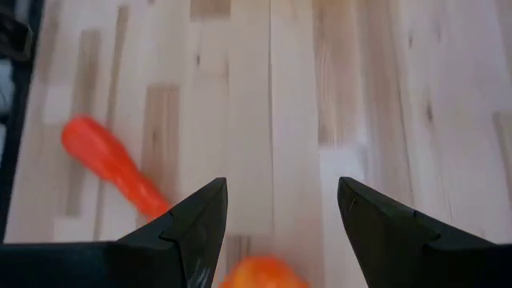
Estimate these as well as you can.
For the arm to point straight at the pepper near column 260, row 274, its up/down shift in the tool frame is 4 in down.
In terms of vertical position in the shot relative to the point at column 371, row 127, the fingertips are further down.
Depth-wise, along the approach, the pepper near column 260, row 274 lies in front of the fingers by 2 in.
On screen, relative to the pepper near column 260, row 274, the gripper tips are higher.
